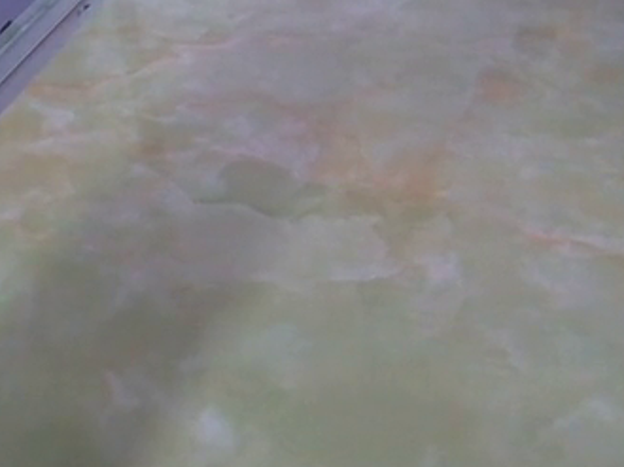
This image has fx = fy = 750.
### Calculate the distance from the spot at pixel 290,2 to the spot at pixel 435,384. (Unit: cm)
~22.6cm.

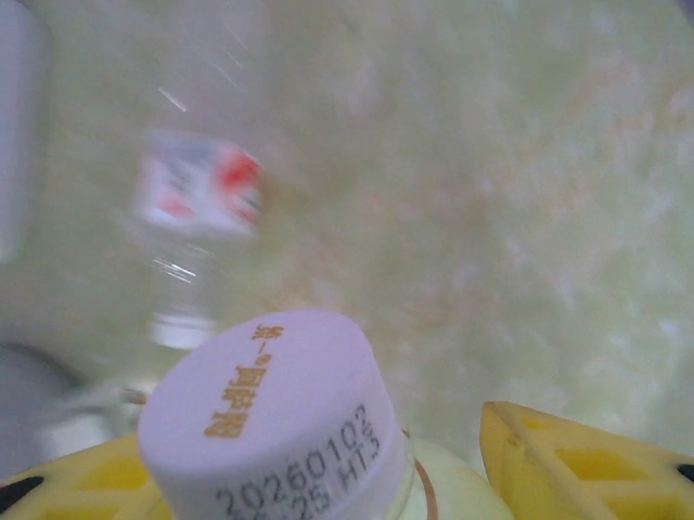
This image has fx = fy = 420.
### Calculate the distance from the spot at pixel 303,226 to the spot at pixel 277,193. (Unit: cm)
~3.1cm.

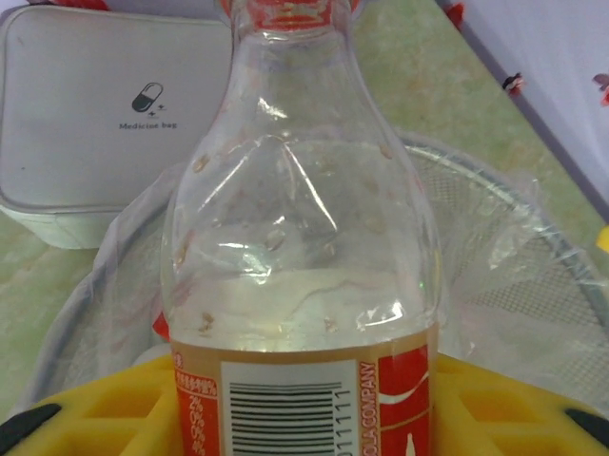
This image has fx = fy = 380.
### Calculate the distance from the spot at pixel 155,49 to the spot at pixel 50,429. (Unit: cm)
~41.0cm.

